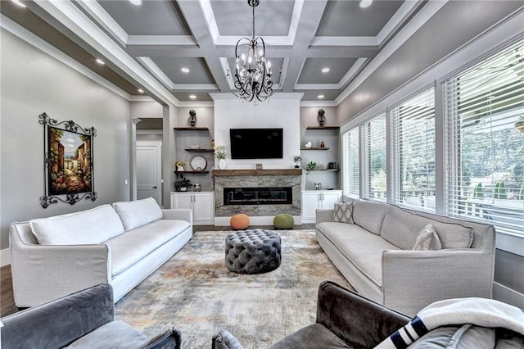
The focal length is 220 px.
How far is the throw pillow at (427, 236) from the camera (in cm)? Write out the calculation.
Endpoints: (412, 248), (441, 248)
True size ≈ 25.5 cm
Apparent size = 441 - 412 = 29 px
Distance = focal length * true size / apparent size = 220 * 25.5 / 29 = 193.4 cm
